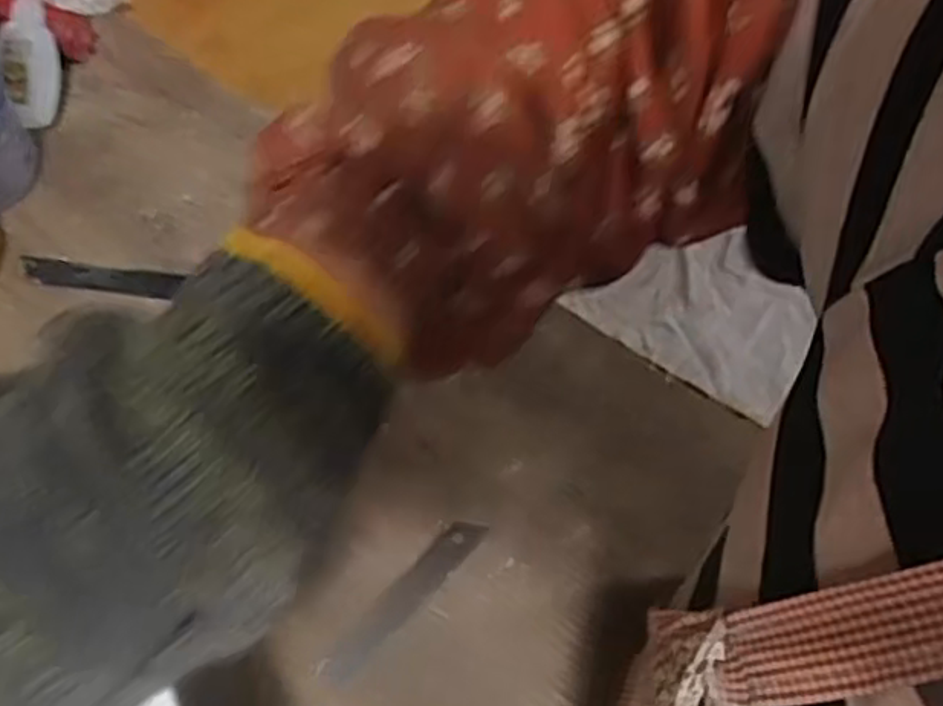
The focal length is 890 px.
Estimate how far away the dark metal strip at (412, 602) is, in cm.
40.0
